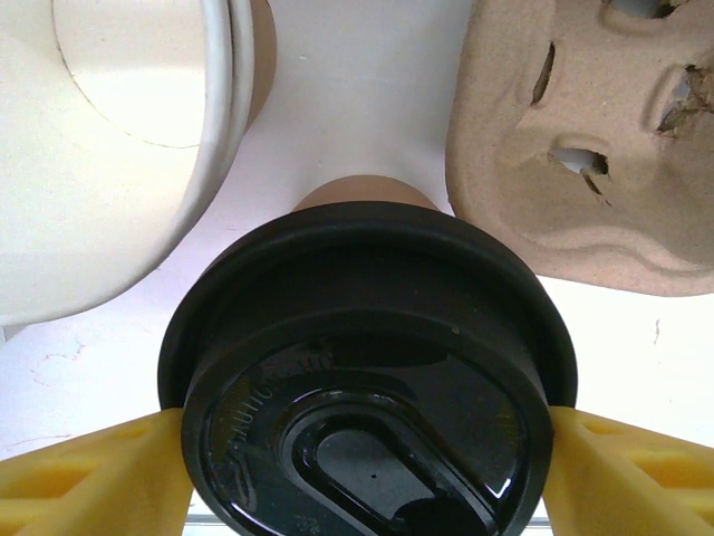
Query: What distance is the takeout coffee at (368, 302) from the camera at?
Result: Approximately 7cm
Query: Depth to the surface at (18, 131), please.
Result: Approximately 11cm
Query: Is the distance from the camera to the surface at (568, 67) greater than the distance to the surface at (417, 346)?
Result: Yes
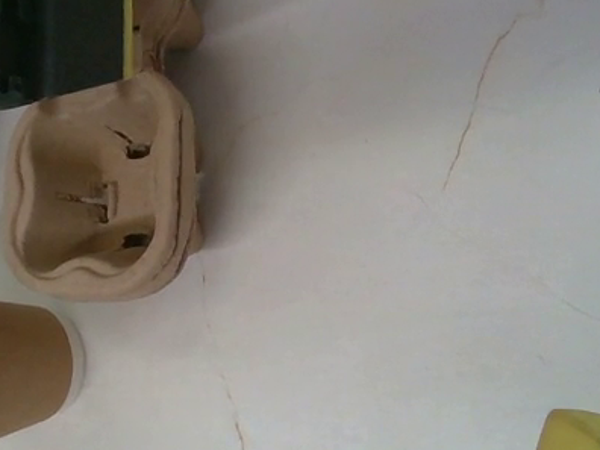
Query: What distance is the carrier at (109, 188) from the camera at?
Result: Approximately 30cm
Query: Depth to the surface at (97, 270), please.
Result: Approximately 25cm
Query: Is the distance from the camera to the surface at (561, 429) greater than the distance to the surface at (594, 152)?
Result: No
